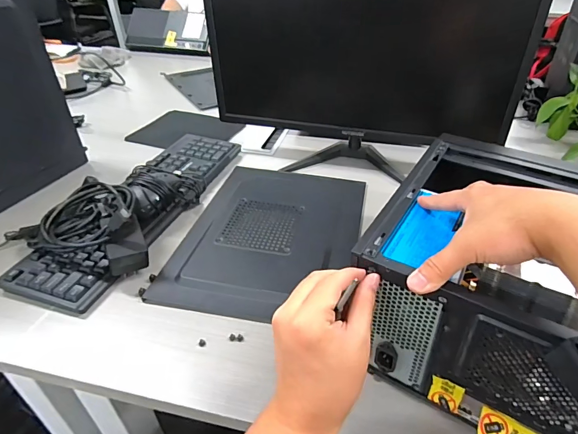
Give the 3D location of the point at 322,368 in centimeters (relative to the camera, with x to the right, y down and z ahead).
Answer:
(2.5, 10.7, 27.8)

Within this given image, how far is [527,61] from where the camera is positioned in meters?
0.556

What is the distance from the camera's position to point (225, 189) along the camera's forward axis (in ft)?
2.278

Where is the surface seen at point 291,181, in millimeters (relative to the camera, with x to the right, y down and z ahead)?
(7, -69, 711)

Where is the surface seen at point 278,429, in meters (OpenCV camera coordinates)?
(-0.006, 0.152, 0.289)

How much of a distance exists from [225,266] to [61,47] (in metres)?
1.301

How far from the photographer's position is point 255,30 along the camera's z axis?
71.0 cm

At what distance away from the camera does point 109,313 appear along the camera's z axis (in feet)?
1.687

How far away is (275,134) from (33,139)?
46.7 centimetres

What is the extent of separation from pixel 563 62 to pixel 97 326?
3.934 feet

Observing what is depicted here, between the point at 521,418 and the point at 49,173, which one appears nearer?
the point at 521,418

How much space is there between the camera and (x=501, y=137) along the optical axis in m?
0.641

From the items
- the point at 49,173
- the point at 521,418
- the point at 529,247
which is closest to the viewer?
the point at 529,247

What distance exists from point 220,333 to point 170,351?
58 millimetres

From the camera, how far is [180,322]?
0.495 meters

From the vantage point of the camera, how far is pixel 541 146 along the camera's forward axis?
0.826 meters

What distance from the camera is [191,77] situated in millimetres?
1219

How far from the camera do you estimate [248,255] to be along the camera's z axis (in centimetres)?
56.7

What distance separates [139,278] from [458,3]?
2.214 ft

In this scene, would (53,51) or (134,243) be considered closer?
(134,243)

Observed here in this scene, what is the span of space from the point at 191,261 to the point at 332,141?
1.478ft

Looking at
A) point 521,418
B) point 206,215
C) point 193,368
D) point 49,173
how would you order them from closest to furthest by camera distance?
1. point 521,418
2. point 193,368
3. point 206,215
4. point 49,173

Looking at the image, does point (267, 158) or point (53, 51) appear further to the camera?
point (53, 51)
